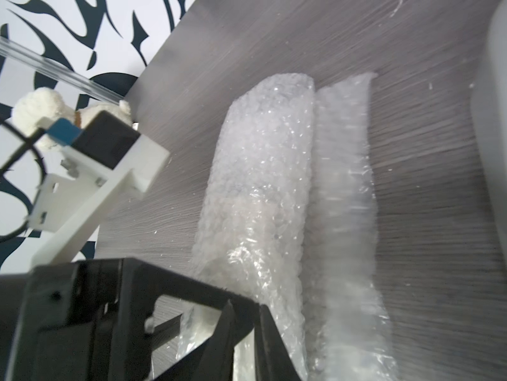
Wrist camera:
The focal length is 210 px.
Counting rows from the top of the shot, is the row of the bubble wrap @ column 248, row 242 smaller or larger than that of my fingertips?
smaller
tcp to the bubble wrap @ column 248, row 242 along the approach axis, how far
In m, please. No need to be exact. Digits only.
0.05
